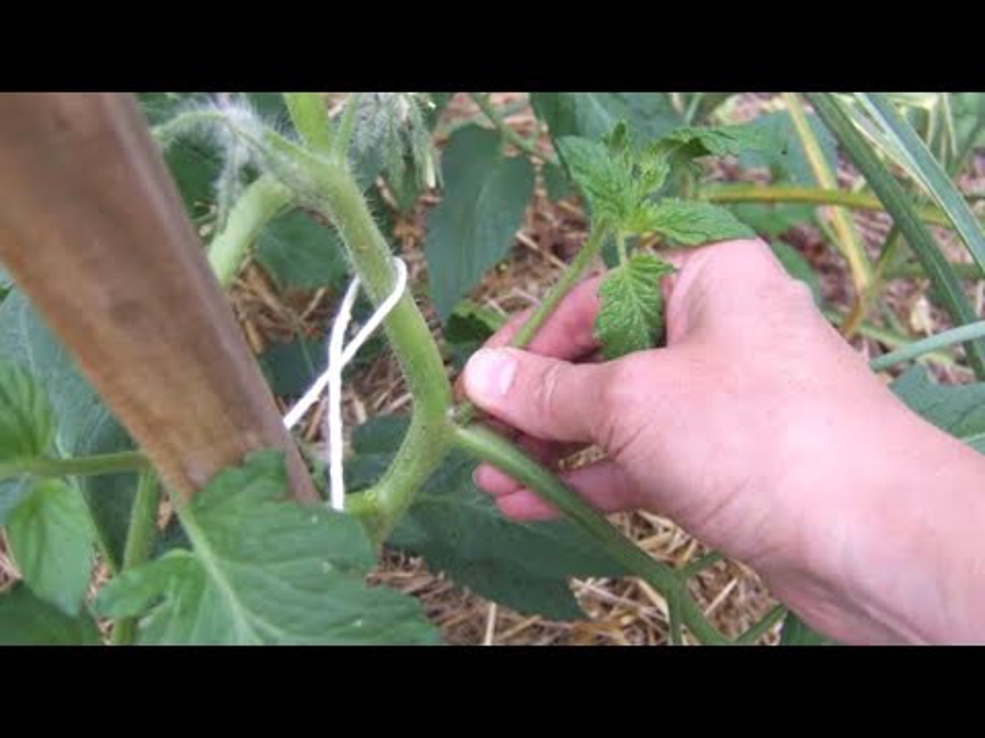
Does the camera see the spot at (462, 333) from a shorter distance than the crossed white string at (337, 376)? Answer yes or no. No.
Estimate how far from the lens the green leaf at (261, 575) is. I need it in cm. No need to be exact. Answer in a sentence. I'd estimate 48 cm.
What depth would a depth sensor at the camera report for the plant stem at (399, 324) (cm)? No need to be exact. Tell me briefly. 55 cm or so.
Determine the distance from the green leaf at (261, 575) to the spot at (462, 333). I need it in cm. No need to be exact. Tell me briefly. roughly 29 cm
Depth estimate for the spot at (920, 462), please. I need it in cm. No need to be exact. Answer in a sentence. I'd estimate 53 cm.
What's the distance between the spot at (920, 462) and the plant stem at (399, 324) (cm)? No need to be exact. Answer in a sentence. It's about 17 cm.
